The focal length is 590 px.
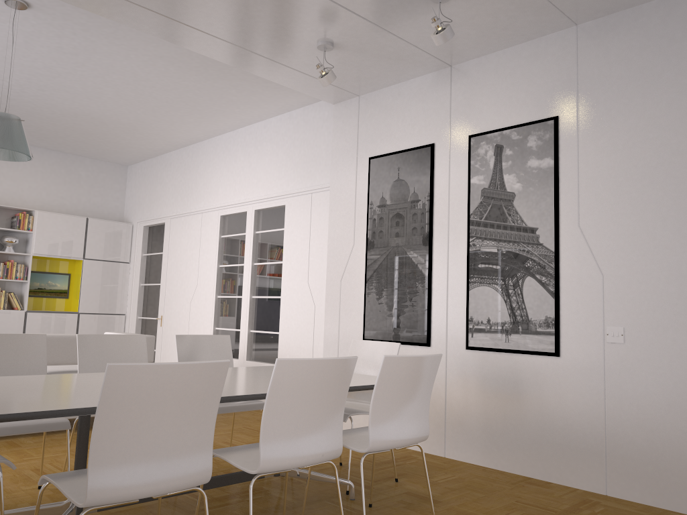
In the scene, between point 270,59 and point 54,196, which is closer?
point 270,59

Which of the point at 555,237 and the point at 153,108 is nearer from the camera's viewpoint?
the point at 555,237

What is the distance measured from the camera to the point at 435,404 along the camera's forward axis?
195 inches

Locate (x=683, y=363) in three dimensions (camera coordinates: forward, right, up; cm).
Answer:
(368, 211, -73)

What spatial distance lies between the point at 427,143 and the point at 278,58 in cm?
151

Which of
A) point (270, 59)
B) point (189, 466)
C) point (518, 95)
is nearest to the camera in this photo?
point (189, 466)

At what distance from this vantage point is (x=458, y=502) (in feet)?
12.0

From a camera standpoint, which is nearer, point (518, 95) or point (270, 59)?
point (518, 95)

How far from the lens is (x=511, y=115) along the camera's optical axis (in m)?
4.75

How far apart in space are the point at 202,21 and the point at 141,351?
8.29ft

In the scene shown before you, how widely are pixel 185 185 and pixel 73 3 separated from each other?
437 centimetres

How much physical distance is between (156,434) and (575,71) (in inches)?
151

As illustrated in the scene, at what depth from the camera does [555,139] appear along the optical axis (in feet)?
14.6

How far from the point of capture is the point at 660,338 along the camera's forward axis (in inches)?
149

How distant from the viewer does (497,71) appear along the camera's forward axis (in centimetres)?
488

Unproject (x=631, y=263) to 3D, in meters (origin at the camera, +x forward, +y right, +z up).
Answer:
(3.97, 1.92, -0.13)

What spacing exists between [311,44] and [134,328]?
606 cm

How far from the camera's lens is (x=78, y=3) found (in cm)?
439

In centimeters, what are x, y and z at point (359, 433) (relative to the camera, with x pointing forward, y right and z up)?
(324, 9, -103)

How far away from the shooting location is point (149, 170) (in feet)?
31.2

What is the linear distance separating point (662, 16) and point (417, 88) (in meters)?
2.08

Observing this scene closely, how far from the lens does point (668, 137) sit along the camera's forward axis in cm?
389

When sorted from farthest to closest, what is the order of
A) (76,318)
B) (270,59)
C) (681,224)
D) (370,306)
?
(76,318)
(370,306)
(270,59)
(681,224)
